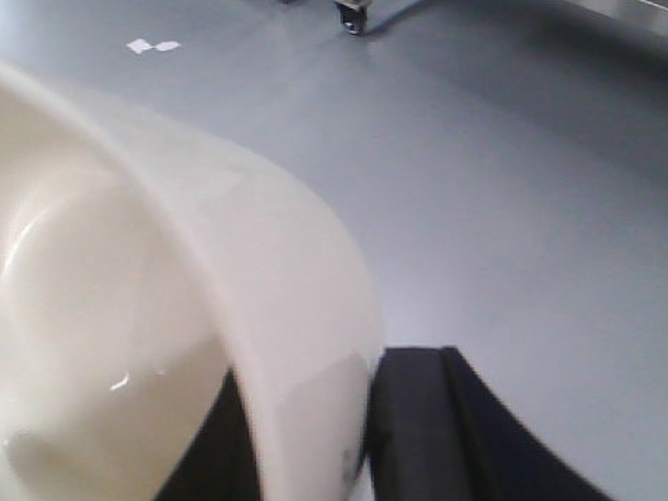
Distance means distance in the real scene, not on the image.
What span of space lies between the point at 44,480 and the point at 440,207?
1.296 m

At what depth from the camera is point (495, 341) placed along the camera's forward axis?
4.074ft

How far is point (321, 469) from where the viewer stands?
0.328 feet

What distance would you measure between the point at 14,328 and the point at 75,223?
0.107 ft

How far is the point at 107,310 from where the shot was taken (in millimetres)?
190

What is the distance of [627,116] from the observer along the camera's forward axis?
5.005ft

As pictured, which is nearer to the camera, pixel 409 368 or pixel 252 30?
pixel 409 368

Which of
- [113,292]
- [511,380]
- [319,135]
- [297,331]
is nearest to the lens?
[297,331]

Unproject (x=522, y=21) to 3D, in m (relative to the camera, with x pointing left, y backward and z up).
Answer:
(-0.495, -1.794, 0.602)

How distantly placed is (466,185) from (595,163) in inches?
10.88

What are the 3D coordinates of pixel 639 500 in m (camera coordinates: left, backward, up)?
(-0.471, -1.100, -0.385)

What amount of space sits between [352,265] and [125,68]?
1.903 meters

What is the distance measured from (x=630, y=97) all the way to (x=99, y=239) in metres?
1.594

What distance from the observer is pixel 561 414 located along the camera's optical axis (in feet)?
3.761

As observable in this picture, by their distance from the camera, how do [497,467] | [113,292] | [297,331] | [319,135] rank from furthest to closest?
1. [319,135]
2. [113,292]
3. [297,331]
4. [497,467]

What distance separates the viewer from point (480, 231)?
4.579 ft

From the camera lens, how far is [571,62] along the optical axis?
1665 millimetres

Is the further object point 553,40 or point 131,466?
point 553,40

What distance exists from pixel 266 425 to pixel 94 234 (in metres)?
0.115

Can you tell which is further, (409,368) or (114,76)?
(114,76)

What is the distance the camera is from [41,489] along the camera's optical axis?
18.6 centimetres

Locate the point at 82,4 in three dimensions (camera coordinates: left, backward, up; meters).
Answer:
(0.777, -2.125, 0.760)

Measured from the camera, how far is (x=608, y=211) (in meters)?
1.378
